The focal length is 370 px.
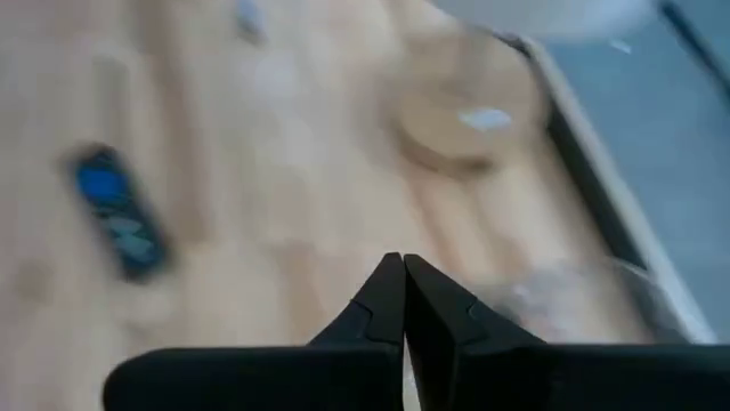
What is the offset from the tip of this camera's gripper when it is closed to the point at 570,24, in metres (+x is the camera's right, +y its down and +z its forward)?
(0.078, -0.099, 0.055)

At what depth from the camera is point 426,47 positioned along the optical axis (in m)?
0.346

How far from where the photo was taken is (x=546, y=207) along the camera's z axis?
328 mm

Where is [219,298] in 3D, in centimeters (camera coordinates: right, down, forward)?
(-12.7, 7.6, 30.5)

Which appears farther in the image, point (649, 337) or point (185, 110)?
point (185, 110)

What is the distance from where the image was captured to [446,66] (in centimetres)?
33.8

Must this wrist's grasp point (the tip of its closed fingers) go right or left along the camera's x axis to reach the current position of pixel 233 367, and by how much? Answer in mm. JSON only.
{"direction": "left", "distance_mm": 24}

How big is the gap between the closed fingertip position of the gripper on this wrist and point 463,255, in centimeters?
21.8

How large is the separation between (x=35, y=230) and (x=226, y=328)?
0.648 feet

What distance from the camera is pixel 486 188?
0.335 meters

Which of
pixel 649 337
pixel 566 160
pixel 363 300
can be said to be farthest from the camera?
pixel 566 160

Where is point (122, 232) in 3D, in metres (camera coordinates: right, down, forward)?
(-0.206, 0.022, 0.302)

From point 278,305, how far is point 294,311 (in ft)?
0.046

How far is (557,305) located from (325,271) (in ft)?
0.628

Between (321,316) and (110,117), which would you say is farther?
(110,117)

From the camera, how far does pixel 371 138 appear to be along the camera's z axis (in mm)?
354

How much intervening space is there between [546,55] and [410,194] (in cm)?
19.9

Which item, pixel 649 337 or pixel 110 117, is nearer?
pixel 649 337

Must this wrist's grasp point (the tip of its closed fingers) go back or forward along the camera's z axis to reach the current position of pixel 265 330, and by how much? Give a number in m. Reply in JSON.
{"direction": "forward", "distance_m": 0.187}

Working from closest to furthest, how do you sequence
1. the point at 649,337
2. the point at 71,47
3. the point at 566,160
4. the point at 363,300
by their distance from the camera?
the point at 363,300 < the point at 649,337 < the point at 566,160 < the point at 71,47

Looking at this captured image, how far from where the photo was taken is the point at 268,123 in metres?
0.360

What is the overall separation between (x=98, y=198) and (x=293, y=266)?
0.579 feet

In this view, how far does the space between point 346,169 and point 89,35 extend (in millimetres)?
325

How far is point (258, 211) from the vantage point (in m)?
0.330

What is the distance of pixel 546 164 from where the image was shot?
0.342 m

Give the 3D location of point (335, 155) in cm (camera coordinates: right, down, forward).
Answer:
(-3.5, -4.7, 34.8)

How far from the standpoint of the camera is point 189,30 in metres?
0.401
